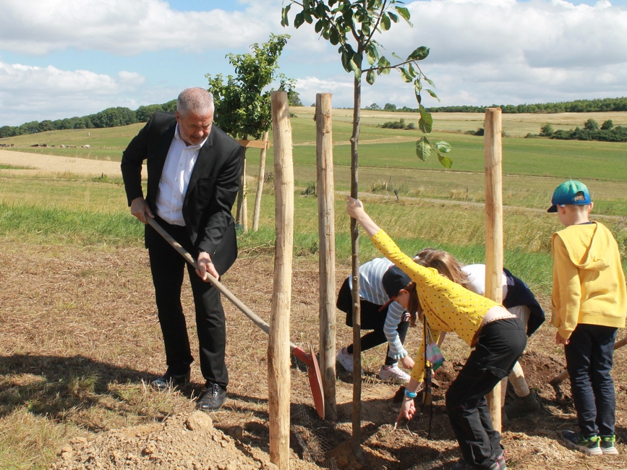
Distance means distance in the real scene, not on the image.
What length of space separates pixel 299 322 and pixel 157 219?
205 centimetres

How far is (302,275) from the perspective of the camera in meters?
6.73

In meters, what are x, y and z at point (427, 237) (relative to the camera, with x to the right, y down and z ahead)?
(2.08, 0.05, 10.59)

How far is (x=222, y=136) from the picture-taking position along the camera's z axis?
355cm

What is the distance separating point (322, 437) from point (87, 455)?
4.24ft

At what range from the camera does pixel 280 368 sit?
2895 mm

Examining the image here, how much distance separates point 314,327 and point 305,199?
1711cm

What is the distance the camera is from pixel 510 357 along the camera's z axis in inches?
111

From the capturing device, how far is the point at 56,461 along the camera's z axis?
2.81 meters

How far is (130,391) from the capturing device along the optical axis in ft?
12.3

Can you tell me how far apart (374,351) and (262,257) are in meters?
2.92

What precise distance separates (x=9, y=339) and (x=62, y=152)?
5529cm

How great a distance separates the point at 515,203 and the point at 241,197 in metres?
16.7

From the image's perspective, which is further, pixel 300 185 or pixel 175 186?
pixel 300 185

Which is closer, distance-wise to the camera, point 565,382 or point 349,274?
point 565,382

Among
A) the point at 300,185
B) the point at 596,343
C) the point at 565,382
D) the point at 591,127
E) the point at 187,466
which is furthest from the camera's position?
the point at 591,127

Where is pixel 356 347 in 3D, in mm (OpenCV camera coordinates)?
(233, 604, 3132)

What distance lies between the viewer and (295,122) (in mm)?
76325

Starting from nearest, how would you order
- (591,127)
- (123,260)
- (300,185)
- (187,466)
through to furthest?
1. (187,466)
2. (123,260)
3. (300,185)
4. (591,127)

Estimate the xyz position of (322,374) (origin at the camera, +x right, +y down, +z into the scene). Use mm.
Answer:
(50, 810, 3379)

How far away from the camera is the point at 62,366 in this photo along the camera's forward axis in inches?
162

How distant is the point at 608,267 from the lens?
3.14m

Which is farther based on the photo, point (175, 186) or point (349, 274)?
point (349, 274)
